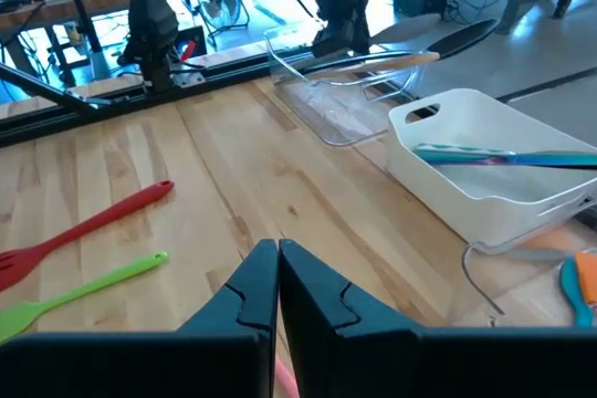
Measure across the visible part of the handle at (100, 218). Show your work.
Real size ≈ 17.9 cm
Edges: (43, 248), (172, 183)
Apparent size = √((172 − 43)² + (248 − 183)²) = 144 px
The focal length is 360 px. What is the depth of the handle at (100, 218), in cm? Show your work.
Distance from the camera = focal length × real size ÷ apparent size = 360 × 17.9 ÷ 144 = 44.7 cm
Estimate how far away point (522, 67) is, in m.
2.498
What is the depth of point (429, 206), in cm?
42.8
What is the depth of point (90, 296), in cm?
38.7
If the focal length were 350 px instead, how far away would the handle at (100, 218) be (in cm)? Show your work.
Distance from the camera = focal length × real size ÷ apparent size = 350 × 17.9 ÷ 144 = 43.5 cm
